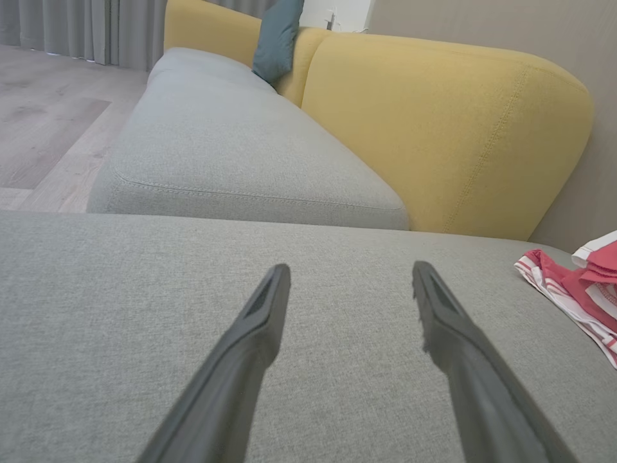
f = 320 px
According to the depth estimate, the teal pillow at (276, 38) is 163.1 centimeters from the camera.
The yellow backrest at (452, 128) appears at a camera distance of 61.1 centimeters.
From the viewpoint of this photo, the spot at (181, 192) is 48.3 centimeters away.
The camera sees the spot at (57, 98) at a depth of 180.9 centimeters.
